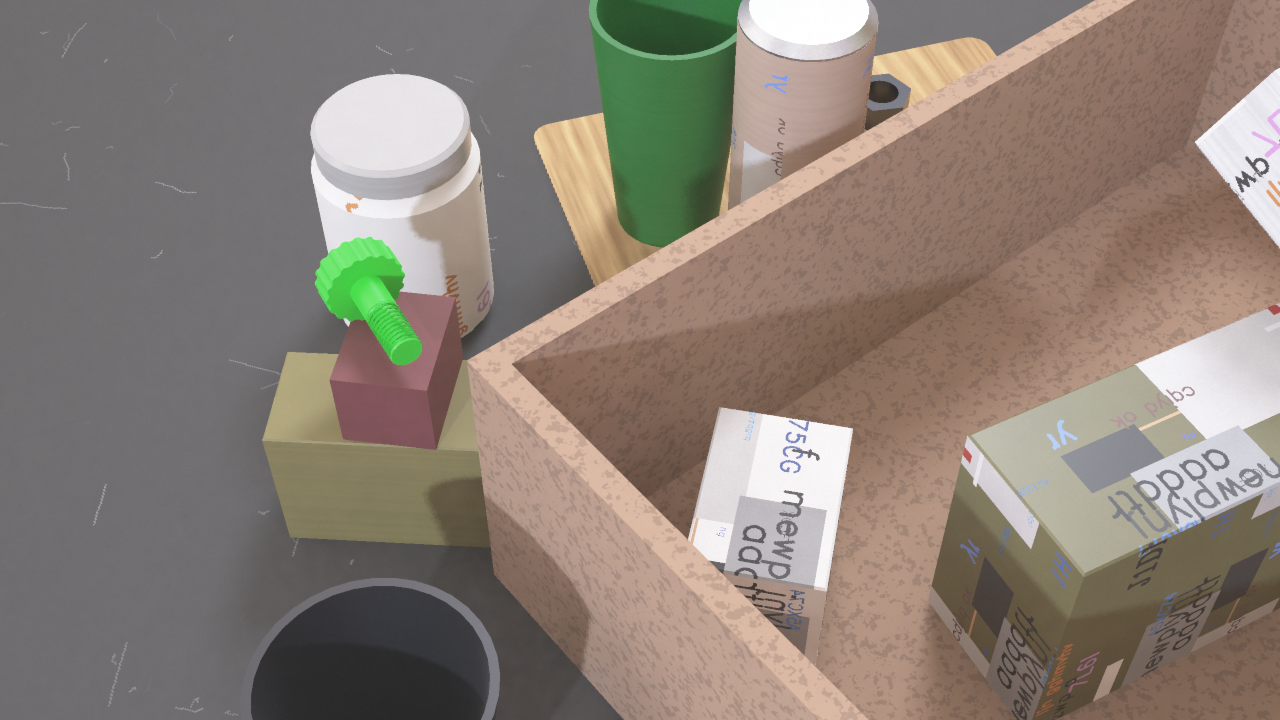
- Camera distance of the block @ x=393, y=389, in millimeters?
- 537 millimetres
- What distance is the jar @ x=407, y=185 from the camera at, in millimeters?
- 598 millimetres
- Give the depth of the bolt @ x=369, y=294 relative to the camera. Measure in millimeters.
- 537 millimetres
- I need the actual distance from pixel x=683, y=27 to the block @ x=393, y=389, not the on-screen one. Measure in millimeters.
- 231 millimetres
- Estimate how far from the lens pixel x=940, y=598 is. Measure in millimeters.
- 571 millimetres
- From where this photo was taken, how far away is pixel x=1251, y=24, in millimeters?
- 686 millimetres
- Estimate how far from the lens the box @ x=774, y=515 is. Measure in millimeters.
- 532 millimetres
